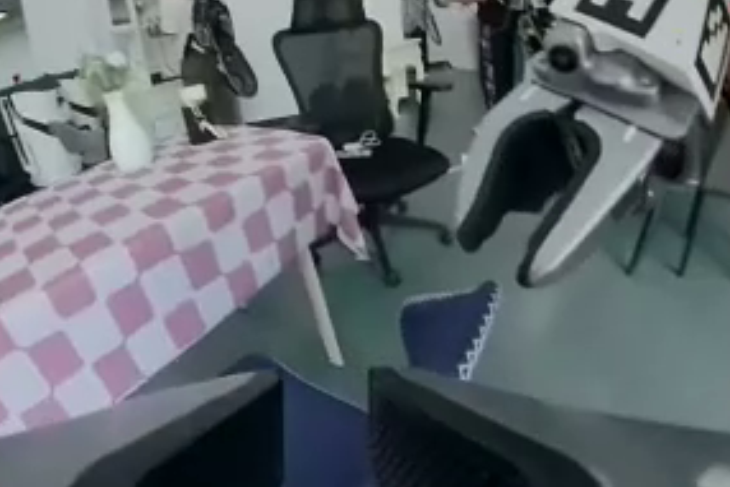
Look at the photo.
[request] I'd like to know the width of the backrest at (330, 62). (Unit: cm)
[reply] Somewhere near 41.4 cm.
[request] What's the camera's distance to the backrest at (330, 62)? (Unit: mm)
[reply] About 1652 mm from the camera.
